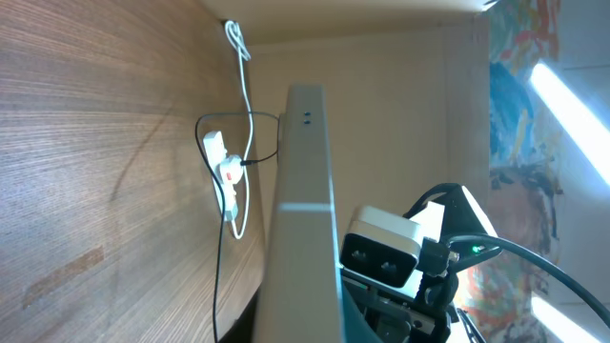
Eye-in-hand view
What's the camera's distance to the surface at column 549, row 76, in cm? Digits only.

208.5

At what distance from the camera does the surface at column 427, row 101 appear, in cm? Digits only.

100.3

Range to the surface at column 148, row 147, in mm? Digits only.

420

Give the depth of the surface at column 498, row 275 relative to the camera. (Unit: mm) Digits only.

2678

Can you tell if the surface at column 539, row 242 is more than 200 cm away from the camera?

yes

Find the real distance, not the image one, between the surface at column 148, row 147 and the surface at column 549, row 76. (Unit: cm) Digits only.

258.6

